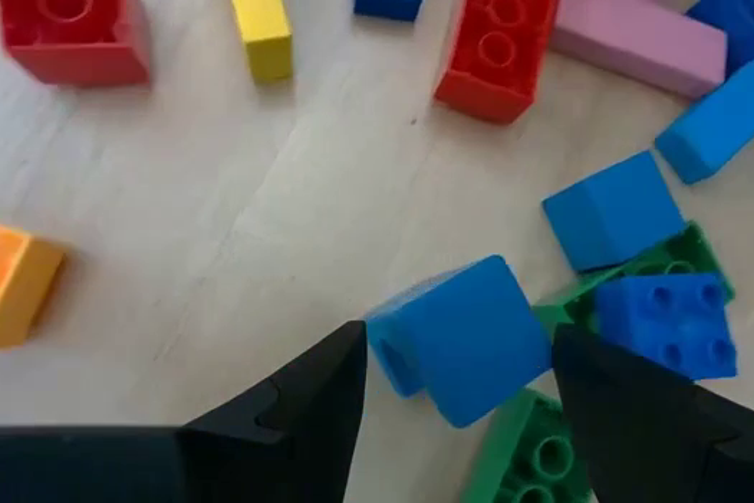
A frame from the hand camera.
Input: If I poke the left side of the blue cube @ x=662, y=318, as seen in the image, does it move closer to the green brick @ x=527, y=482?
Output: No
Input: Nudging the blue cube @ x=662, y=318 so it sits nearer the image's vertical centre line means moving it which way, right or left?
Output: Left
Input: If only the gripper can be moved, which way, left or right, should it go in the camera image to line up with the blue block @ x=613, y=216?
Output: Right
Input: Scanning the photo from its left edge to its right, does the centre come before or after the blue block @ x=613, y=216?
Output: Before
